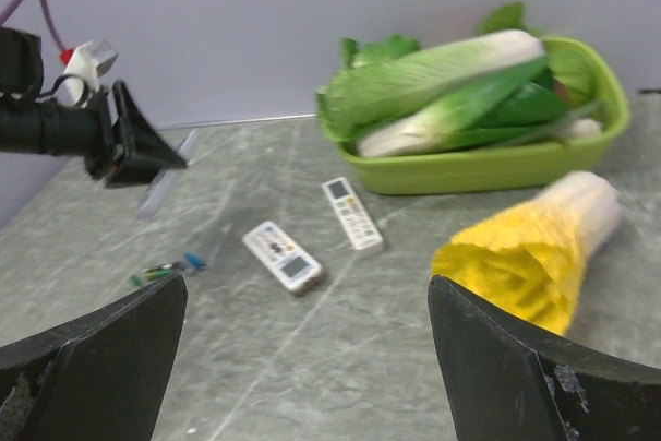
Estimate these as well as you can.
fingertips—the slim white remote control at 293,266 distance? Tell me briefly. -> It measures 37.7 cm.
